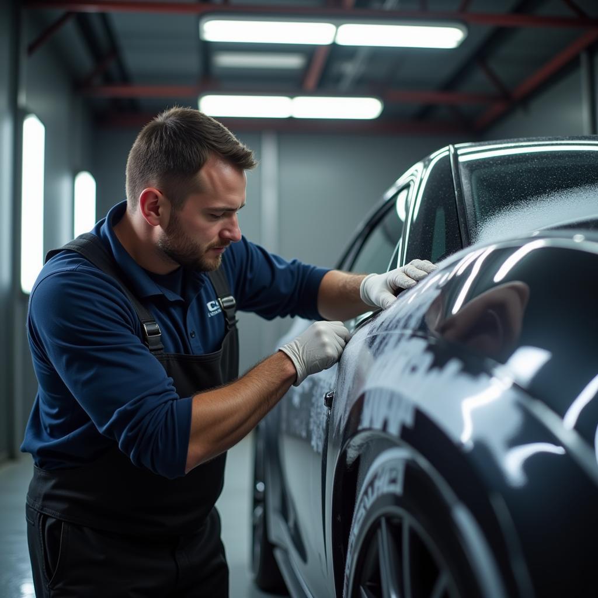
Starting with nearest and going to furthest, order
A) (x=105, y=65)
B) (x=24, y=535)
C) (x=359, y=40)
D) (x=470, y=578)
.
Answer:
(x=470, y=578) → (x=24, y=535) → (x=359, y=40) → (x=105, y=65)

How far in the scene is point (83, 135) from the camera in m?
8.37

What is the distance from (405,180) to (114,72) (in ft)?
25.6

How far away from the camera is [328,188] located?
9539 mm

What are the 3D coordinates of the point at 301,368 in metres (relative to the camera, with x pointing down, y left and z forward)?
(0.15, -0.01, 1.48)

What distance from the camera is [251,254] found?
2.10 m

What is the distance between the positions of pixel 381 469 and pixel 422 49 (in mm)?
7367

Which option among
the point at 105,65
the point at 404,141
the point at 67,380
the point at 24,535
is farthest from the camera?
the point at 404,141

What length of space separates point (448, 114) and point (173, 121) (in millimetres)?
8860

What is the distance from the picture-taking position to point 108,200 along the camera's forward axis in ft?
30.1

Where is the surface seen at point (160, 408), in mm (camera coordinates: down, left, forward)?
(220, 278, 1378)

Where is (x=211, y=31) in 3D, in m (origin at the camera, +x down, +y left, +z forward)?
(-2.13, 0.70, 5.46)

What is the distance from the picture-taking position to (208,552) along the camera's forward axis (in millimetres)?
1773

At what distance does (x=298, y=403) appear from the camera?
6.08 ft

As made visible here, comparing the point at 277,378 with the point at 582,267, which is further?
the point at 277,378

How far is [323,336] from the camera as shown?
56.8 inches

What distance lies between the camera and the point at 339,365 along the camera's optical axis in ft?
4.49

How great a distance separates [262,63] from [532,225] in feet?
24.6

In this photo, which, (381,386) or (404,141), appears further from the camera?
(404,141)

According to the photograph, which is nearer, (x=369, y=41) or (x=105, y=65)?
(x=369, y=41)

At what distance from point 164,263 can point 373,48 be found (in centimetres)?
634

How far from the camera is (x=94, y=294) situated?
58.3 inches

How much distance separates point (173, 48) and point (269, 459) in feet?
21.1
